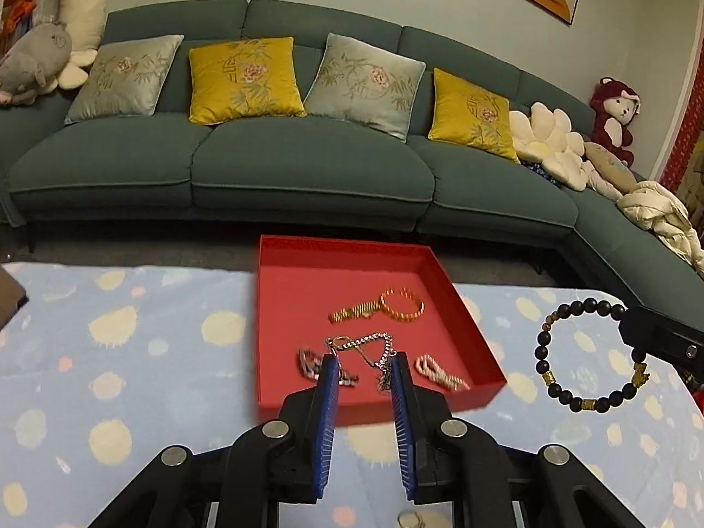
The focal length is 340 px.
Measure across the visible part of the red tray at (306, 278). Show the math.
Physical span ≈ 24.8 cm
Edge pixels: (256, 328), (471, 318)
Span in pixels = √((471 − 256)² + (328 − 318)²) = 215 px
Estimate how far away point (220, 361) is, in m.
0.310
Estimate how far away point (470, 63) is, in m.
1.338
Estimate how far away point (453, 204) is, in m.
0.995
